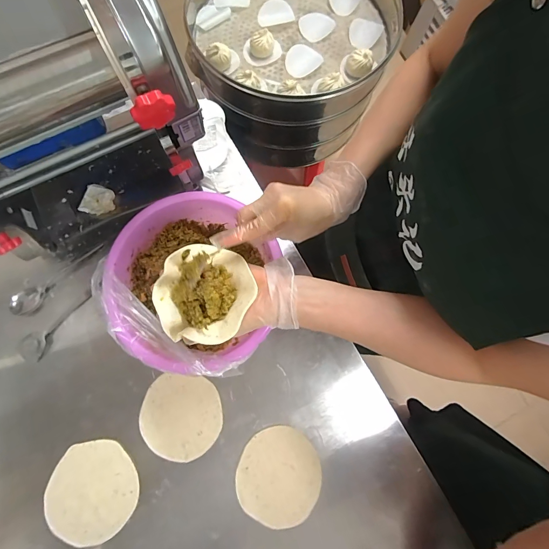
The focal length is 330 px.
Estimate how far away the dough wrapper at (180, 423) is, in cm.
55.1
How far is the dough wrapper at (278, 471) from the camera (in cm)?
51.9
